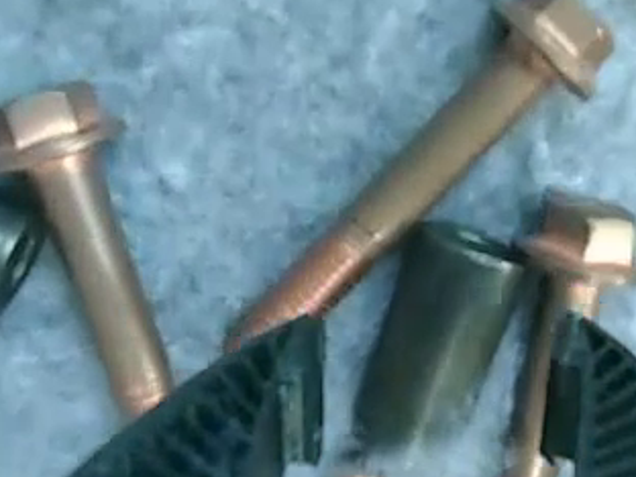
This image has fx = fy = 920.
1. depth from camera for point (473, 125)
13.3 cm
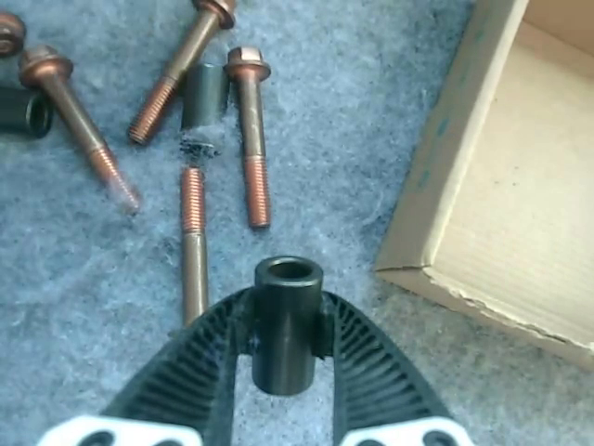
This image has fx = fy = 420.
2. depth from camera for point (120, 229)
16.9 cm
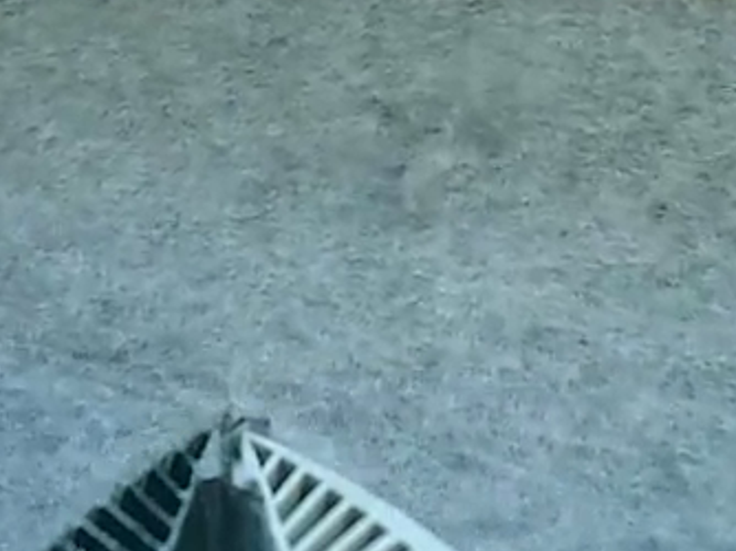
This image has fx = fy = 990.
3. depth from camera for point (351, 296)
27.0 cm
